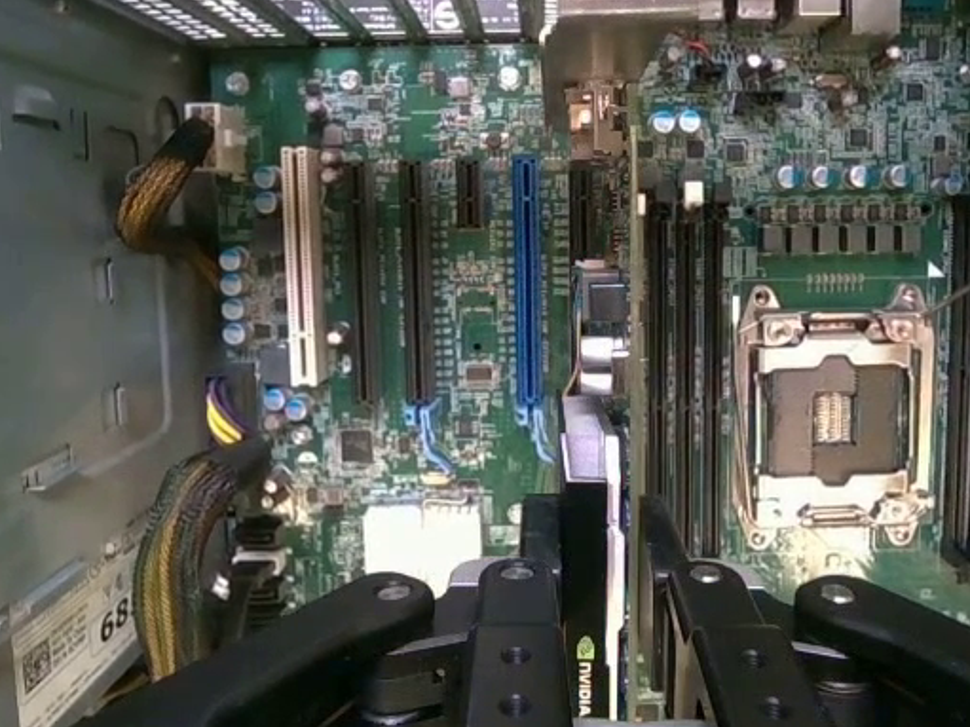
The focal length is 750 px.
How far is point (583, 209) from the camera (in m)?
0.265
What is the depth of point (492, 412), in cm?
28.4
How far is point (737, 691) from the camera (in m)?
0.081
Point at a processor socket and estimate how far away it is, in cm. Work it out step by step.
Pixel: (834, 386)
Opposite edges: (834, 312), (834, 524)
Apparent size = 524 - 312 = 212 px
Real size: about 8.2 cm
Distance from the camera = focal length * real size / apparent size = 750 * 8.2 / 212 = 29.0 cm
